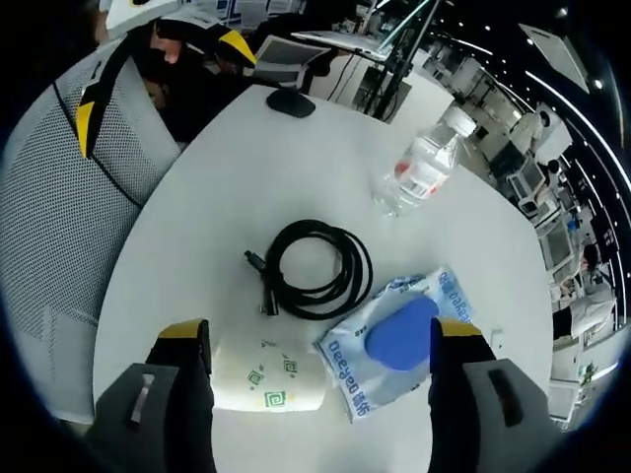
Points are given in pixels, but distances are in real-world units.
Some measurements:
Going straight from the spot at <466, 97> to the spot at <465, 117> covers 607.2 cm.
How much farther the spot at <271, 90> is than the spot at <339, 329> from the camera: 20.4 cm.
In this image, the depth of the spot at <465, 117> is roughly 14.6 cm.
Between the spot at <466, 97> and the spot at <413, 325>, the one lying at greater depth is the spot at <466, 97>.
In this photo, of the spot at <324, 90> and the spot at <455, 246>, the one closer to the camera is the spot at <455, 246>.
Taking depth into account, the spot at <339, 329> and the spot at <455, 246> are 25.4 cm apart.
